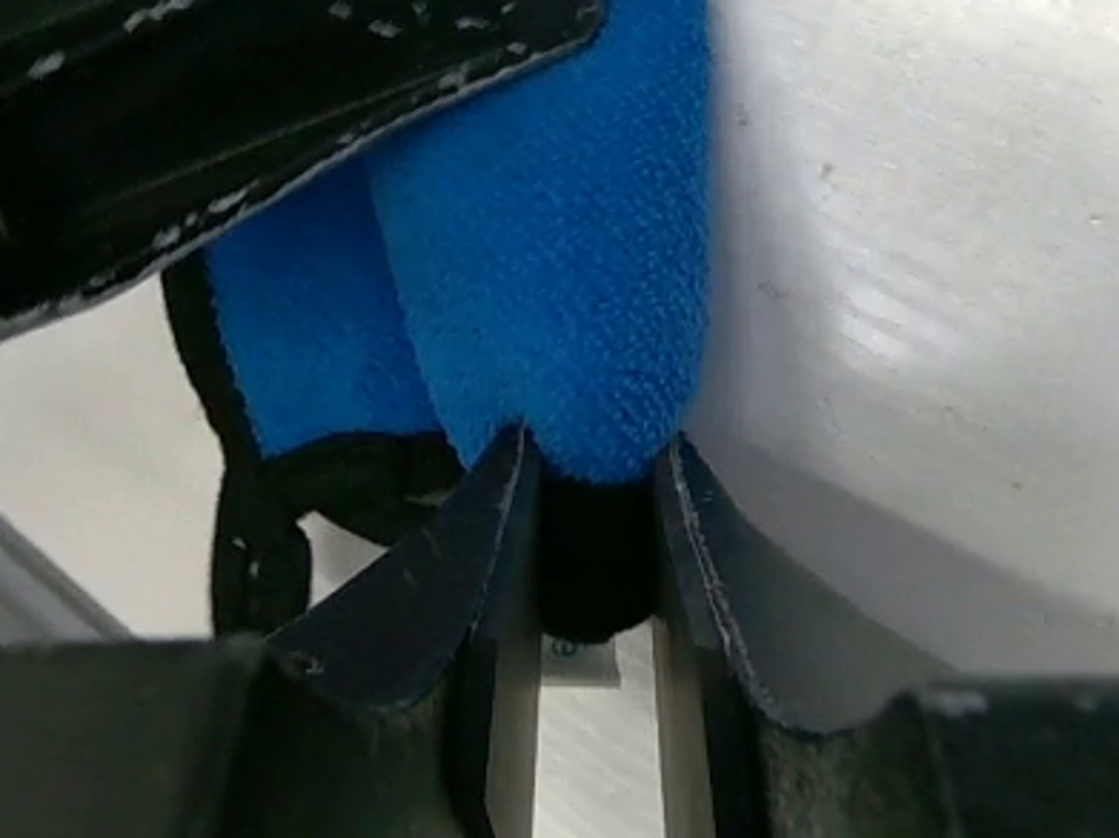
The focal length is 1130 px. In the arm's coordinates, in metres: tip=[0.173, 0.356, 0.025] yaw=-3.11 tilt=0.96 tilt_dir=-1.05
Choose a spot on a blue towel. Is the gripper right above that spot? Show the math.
Blue towel: pixel (487, 275)
Going straight down, the gripper lands at: (665, 441)
Gap right in the picture ~ -0.007 m
Gap up in the picture ~ 0.024 m
Picture right, in the arm's axes = (cos(yaw), sin(yaw)) = (cos(-3.11), sin(-3.11)) = (-1.000, -0.032)
Picture up, in the arm's axes = (-sin(yaw), cos(yaw)) = (0.032, -1.000)
Move = gap right * picture right + gap up * picture up = -0.007 * (-1.000, -0.032) + 0.024 * (0.032, -1.000) = (0.008, -0.024) m
Target = tip + move = (0.173, 0.356) + (0.008, -0.024) = (0.181, 0.332) m
Distance to move = sqrt(0.008**2 + (-0.024)**2) = 0.025 m
Lined up (within 0.02 m)? 0.025 >= 0.02, so no
